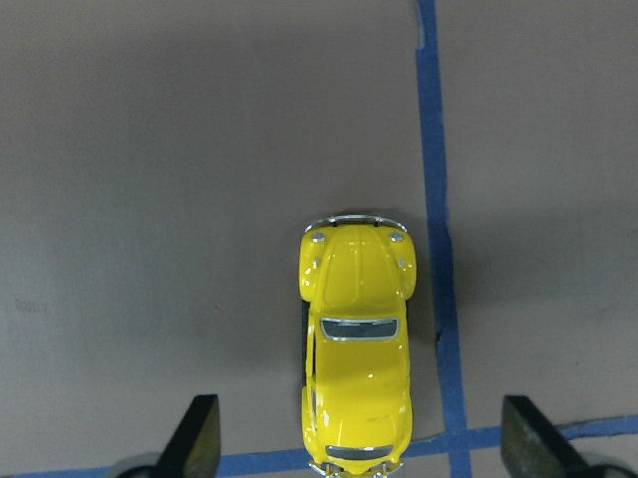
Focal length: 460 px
Distance from the fingertips to the yellow beetle car: 53 mm.
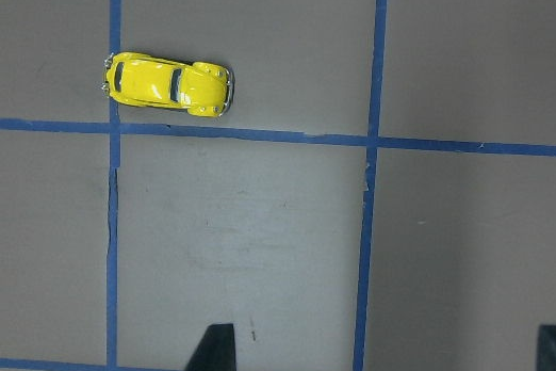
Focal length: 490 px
Distance from the fingertips to the yellow beetle car: 346 mm.
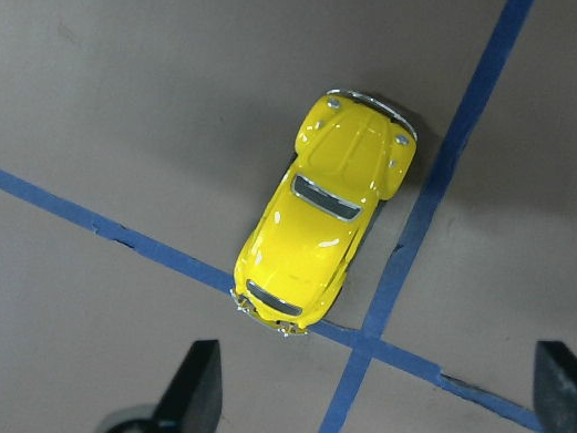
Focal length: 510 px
Distance from the fingertips to the yellow beetle car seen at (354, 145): 79 mm.
